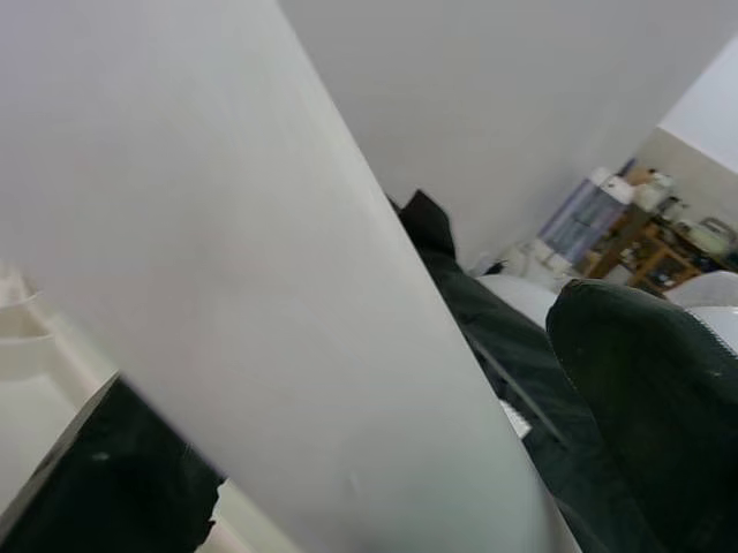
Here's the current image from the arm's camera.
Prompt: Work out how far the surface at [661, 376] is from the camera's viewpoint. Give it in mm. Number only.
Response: 66

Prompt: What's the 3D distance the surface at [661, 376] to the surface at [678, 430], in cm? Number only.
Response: 0.7

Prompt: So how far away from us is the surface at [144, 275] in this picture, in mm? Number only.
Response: 66

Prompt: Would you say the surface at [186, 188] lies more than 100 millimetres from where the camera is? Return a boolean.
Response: false

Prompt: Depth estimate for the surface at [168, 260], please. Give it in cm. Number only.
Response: 6.6

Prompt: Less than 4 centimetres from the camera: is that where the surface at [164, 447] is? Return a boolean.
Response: false

